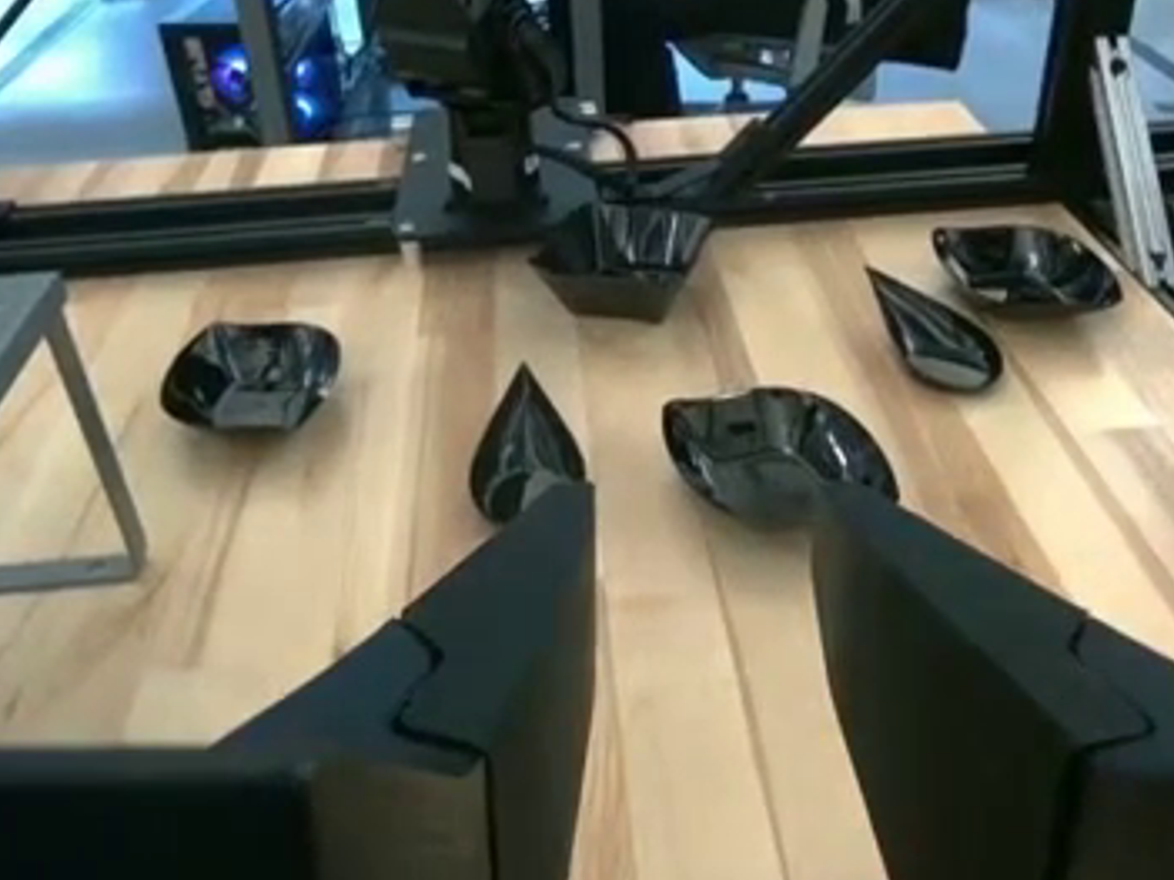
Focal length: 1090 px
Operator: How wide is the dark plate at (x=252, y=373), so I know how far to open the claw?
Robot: 8.1 centimetres
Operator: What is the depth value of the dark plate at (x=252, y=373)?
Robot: 53.2 centimetres
